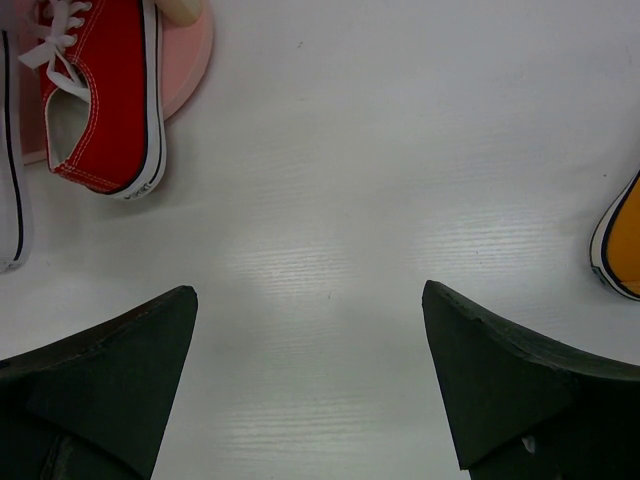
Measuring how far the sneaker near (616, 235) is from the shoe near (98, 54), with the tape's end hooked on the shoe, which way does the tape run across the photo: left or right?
Right.
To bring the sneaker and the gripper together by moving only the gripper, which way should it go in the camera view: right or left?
Right.
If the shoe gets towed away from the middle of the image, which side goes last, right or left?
Right.
